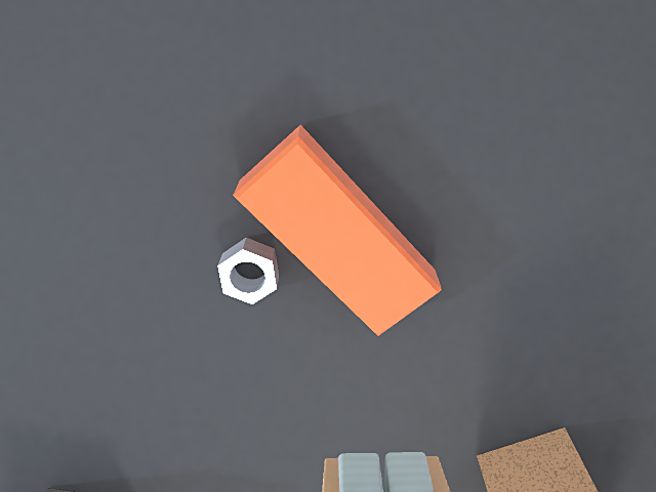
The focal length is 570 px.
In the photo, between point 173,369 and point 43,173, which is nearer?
point 43,173

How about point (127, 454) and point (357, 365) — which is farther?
point (127, 454)

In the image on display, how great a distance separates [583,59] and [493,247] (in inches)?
2.69

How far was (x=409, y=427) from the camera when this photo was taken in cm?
24.4

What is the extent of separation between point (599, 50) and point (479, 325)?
0.105m

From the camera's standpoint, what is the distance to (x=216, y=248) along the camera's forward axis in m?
0.208

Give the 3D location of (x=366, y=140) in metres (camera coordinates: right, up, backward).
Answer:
(0.013, 0.035, -0.190)

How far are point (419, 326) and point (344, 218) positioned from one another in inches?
2.49

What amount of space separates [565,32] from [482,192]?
0.056m

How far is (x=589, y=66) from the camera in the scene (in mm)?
180

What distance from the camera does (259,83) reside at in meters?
0.182

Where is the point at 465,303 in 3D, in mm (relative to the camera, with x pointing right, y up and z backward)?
(52, -22, -217)

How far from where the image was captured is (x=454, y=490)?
0.852ft

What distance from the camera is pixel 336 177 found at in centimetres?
17.9

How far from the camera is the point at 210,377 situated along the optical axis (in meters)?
0.233

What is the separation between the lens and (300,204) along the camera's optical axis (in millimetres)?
181

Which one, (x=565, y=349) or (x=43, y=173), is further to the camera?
(x=565, y=349)
